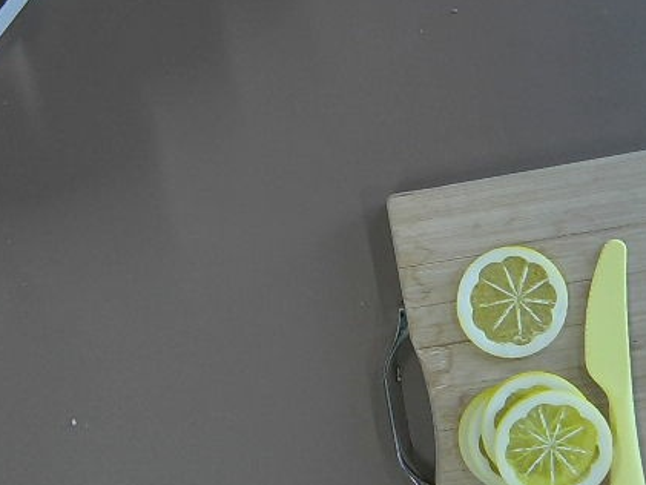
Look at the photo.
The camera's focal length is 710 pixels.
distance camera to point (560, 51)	15.7 inches
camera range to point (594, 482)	14.2 inches
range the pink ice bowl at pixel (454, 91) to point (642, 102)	pink ice bowl not found
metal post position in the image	metal post not found
